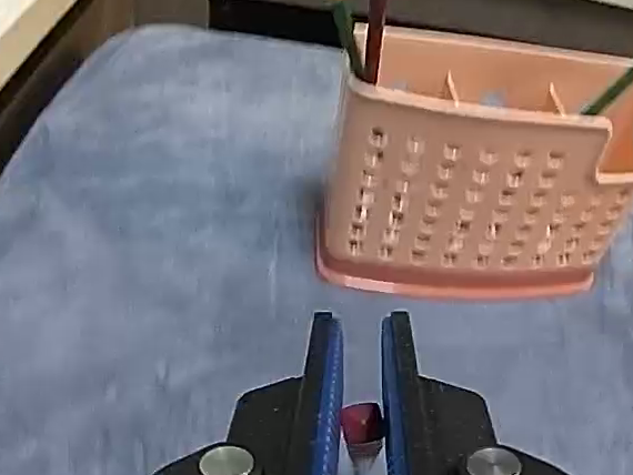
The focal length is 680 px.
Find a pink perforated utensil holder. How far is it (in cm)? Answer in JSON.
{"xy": [466, 181], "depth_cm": 35.6}
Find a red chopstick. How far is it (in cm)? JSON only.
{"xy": [373, 61], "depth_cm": 32.4}
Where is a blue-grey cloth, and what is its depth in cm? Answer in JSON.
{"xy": [133, 276], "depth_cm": 38.8}
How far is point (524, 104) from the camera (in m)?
0.398
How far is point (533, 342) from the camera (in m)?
0.397
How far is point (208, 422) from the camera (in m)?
0.326
